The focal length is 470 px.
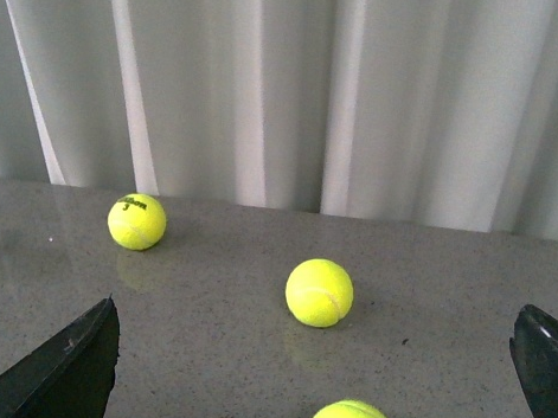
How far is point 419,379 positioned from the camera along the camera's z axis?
42.8 centimetres

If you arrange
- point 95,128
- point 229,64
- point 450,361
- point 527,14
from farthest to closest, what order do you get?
point 95,128
point 229,64
point 527,14
point 450,361

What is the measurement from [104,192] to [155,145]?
118 millimetres

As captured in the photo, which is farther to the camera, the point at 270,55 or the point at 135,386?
the point at 270,55

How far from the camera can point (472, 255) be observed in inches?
23.69

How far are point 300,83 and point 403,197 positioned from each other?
0.728 feet

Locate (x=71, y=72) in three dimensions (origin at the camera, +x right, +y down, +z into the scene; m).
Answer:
(-0.282, -0.185, 0.632)

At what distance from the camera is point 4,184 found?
0.708 m

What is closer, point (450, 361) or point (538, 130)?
point (450, 361)

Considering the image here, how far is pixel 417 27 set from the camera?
545 mm

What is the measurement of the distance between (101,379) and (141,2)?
1.807 feet

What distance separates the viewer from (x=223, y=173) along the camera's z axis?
0.702 metres

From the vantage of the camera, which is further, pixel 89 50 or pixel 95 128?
pixel 95 128

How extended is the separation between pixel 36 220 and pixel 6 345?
227 millimetres

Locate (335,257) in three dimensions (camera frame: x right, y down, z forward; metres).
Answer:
(0.070, 0.060, 0.585)

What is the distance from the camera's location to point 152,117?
63.1 centimetres

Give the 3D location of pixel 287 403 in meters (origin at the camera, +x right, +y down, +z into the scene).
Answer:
(0.007, 0.166, 0.402)

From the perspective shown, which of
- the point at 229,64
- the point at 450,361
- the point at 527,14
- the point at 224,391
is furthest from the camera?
the point at 229,64

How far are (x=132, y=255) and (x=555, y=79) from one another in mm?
556

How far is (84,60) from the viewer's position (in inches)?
24.92

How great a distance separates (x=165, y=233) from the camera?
61.7cm

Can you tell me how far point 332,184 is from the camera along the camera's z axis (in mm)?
657

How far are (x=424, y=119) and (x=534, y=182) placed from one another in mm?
186
